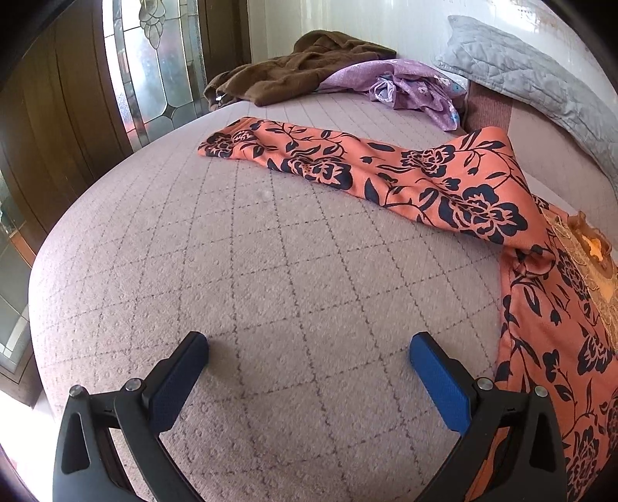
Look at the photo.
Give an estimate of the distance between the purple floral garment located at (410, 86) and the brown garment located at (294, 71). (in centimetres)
26.2
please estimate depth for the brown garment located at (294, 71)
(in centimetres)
41.3
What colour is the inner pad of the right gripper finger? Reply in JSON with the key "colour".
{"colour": "blue"}
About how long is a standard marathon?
A standard marathon is about 42.2 kilometres long.
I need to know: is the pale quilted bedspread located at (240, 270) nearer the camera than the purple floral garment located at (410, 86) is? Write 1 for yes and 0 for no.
1
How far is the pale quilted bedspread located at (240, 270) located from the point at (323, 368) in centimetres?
8.0
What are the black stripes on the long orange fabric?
They're flowers and leaves, not stripes.
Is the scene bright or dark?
The scene is bright, with strong light reflecting off the wall at the back.
